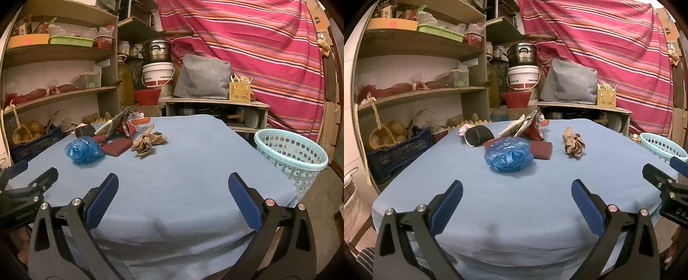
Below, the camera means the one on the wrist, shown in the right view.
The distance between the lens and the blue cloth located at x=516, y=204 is 17 centimeters.
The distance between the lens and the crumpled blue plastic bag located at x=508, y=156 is 22 centimeters.
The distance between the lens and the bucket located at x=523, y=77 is 106 centimeters.
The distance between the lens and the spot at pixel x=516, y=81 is 109 centimeters.
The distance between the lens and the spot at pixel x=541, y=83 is 116 centimeters.
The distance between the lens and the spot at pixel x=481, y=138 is 38 centimeters.
